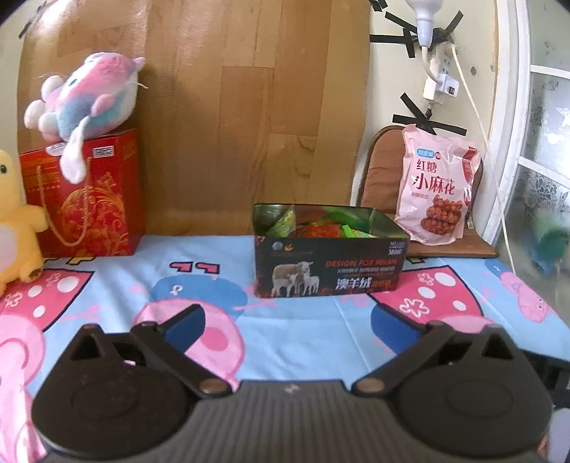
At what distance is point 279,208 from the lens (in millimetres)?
395

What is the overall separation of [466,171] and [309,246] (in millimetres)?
413

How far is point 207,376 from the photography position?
0.211 feet

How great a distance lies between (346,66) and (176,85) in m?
0.29

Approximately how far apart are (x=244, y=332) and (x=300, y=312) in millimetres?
70

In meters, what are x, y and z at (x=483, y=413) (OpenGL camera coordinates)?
(0.041, -0.036, -0.037)

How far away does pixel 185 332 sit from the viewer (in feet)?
0.36

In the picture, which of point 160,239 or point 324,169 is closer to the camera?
point 160,239

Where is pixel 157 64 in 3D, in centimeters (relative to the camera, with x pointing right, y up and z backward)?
(-22.6, 30.4, -33.0)

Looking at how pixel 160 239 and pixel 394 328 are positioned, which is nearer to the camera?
pixel 394 328

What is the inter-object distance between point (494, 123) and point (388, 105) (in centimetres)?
34.7

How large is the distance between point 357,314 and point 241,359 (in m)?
0.15

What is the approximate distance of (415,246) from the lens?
1.544ft

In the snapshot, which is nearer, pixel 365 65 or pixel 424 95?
pixel 365 65

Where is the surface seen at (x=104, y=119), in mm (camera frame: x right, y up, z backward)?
(-255, 172, -266)

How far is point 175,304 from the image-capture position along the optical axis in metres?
0.29

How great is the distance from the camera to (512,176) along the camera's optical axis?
50.2cm

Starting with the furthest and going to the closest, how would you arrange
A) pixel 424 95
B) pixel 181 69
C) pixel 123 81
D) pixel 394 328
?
1. pixel 424 95
2. pixel 181 69
3. pixel 123 81
4. pixel 394 328

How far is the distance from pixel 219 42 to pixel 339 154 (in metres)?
0.30

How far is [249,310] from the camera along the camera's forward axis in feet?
0.98

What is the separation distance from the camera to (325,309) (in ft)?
1.02

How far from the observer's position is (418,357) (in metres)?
0.07

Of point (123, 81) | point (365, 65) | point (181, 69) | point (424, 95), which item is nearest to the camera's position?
point (123, 81)
